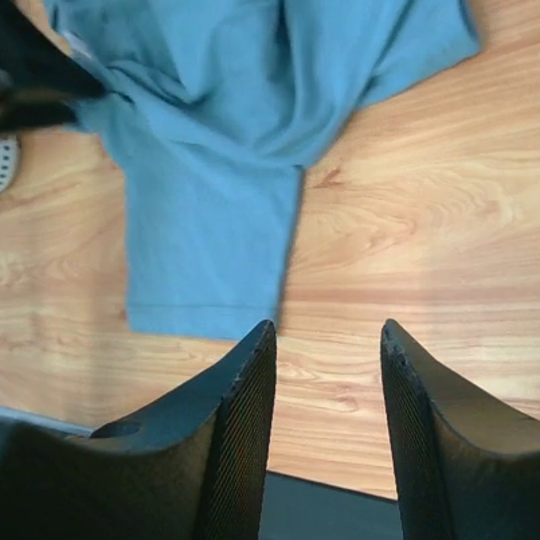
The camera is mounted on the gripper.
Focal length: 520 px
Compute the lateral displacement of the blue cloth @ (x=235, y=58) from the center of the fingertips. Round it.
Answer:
left by 6 cm
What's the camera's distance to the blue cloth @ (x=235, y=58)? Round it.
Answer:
34 cm
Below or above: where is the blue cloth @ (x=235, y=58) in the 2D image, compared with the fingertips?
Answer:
above
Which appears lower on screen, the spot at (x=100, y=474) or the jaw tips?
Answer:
the spot at (x=100, y=474)
